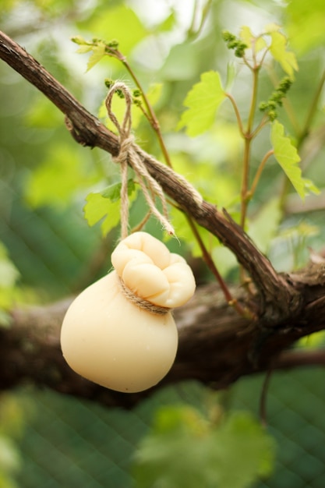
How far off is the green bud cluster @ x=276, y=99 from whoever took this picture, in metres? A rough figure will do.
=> Roughly 0.58 m
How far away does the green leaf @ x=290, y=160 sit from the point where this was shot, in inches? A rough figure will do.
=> Roughly 23 in
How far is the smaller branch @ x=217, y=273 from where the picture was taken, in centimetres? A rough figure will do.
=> Roughly 63 cm
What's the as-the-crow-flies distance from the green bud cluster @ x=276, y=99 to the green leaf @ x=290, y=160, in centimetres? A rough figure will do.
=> Roughly 5 cm
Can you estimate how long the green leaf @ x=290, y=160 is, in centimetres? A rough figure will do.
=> Roughly 6 cm
